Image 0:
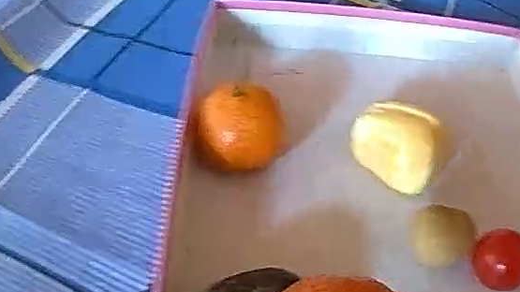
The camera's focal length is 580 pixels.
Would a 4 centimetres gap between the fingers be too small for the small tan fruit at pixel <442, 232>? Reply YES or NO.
NO
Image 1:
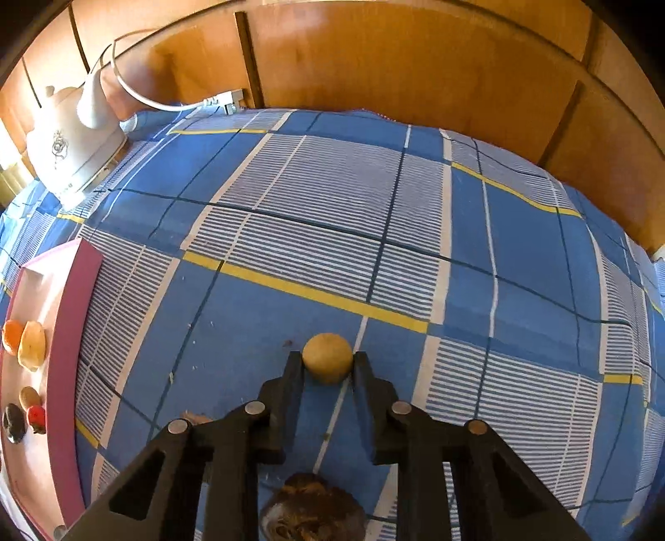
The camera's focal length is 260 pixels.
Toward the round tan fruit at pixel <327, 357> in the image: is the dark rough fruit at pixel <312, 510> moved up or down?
up
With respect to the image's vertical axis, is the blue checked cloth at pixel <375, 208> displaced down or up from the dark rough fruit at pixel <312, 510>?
up
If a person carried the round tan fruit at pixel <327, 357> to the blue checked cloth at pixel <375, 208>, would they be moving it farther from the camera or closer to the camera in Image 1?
farther
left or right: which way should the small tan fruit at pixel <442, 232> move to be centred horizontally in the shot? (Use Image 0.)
left
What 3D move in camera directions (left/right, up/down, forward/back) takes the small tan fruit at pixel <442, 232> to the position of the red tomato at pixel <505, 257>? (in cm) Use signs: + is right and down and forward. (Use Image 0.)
2.5, 1.0, -0.4
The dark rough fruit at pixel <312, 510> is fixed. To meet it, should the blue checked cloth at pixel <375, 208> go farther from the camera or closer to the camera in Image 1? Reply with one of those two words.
closer
